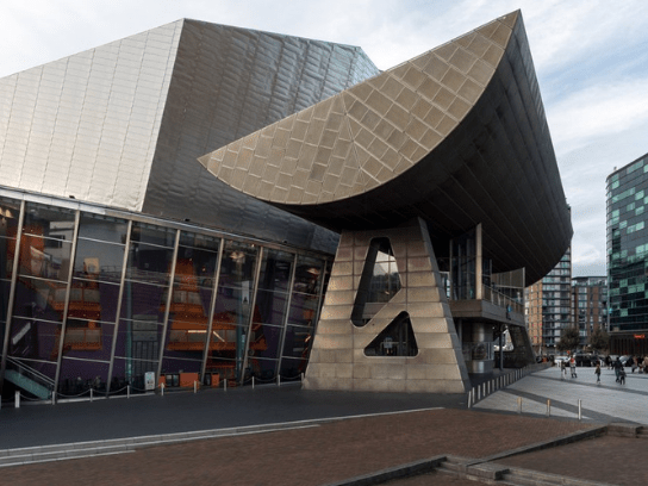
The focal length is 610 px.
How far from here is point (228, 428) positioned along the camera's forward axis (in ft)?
59.3

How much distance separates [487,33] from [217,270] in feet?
64.4

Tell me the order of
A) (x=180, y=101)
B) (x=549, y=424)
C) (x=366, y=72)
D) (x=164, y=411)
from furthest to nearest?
(x=366, y=72), (x=180, y=101), (x=164, y=411), (x=549, y=424)

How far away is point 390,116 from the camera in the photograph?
90.5ft

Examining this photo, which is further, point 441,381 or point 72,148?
point 72,148

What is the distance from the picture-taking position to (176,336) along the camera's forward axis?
113 ft

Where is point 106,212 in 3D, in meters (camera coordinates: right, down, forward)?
(-10.96, -1.51, 31.42)

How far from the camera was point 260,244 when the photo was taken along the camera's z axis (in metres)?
38.1

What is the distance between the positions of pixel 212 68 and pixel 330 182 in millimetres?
11516

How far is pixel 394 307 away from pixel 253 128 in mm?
14752

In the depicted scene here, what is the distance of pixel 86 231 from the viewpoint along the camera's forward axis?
31227 millimetres

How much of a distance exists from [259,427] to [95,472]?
627cm

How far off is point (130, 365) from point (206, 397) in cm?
522

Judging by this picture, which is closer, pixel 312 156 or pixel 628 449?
pixel 628 449

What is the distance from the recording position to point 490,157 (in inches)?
1209

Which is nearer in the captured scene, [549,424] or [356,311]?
[549,424]

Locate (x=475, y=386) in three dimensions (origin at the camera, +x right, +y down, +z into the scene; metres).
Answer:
(8.48, 8.01, 33.17)

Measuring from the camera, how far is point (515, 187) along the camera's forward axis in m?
36.5

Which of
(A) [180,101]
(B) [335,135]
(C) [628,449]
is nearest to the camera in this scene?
(C) [628,449]

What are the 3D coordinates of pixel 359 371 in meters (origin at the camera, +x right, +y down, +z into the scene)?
(1.88, 6.82, 31.99)

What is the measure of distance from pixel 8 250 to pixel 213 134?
12.8 m

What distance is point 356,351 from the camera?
3226cm

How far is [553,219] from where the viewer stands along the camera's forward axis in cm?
5292
